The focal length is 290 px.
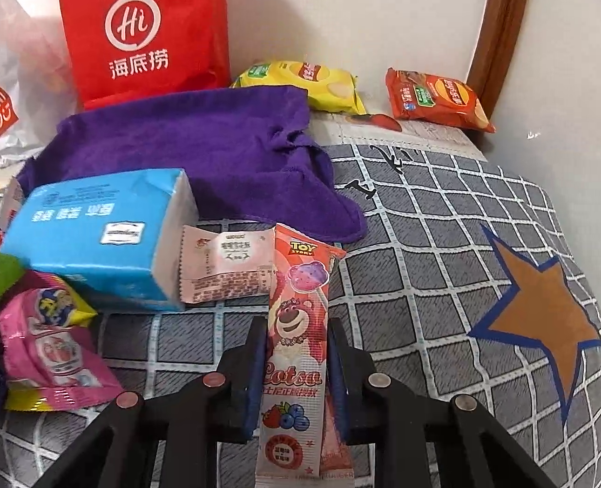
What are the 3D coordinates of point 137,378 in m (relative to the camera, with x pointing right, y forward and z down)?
(-0.098, 0.139, 0.080)

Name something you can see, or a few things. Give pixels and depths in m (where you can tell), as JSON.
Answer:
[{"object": "bedspread", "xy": [430, 262], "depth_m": 0.207}, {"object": "tissue pack", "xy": [99, 234], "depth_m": 0.137}, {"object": "long pink Lotso packet", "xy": [295, 355], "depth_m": 0.099}, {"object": "red paper bag", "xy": [146, 24]}, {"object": "purple cloth", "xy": [198, 150], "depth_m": 0.283}, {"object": "small pink-white packet", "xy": [225, 267], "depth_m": 0.173}]

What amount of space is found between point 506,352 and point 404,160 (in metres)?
0.218

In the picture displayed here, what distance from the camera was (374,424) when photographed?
66 mm

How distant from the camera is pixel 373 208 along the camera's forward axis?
0.237 meters

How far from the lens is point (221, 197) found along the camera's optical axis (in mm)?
211

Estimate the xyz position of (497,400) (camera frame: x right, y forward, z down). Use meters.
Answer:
(0.126, 0.130, 0.098)

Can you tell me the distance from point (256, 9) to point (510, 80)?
463 millimetres

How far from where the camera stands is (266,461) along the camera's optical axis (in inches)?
3.20

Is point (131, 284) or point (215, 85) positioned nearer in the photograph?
point (131, 284)

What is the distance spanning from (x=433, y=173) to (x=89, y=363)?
34.2 centimetres

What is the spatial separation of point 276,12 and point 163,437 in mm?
507

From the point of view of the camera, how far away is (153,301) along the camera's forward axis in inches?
6.07

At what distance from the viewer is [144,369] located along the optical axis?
0.471 feet

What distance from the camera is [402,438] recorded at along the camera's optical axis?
0.054m

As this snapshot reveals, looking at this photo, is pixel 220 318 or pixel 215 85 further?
pixel 215 85

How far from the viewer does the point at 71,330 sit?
0.112 metres

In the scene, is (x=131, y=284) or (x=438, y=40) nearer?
(x=131, y=284)
